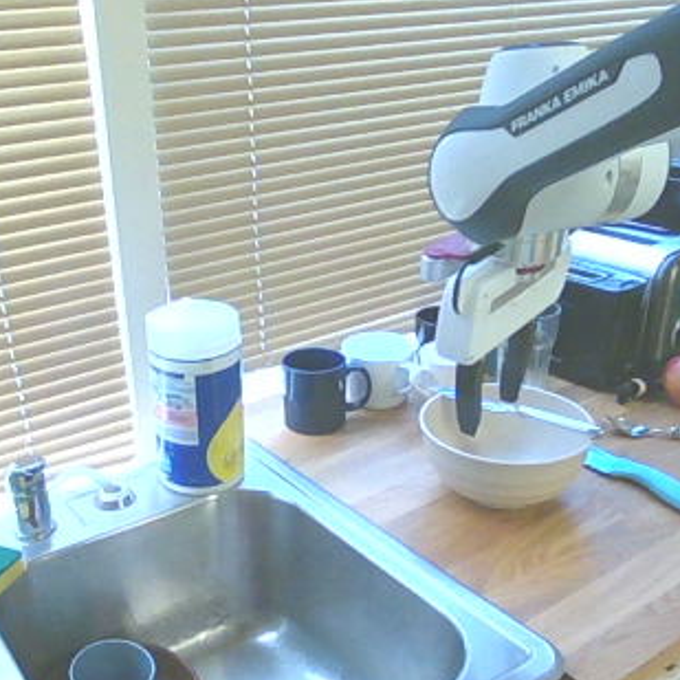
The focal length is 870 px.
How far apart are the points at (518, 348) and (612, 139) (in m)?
0.38
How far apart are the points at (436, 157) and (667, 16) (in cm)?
19.6
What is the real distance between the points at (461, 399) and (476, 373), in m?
0.04
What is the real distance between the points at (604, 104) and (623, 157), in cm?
13.2
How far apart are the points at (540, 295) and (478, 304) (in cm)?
13.4
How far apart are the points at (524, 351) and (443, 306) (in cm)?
16.4
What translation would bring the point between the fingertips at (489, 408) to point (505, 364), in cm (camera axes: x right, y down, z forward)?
2.1, -4.4, 1.6
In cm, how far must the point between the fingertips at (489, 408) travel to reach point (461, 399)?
6.1
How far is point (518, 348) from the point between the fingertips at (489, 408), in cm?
6.6
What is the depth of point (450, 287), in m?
0.75
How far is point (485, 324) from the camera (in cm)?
75.8
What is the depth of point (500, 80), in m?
0.71
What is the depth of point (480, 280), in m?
0.73
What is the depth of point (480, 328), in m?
0.75
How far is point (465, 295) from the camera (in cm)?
73.7
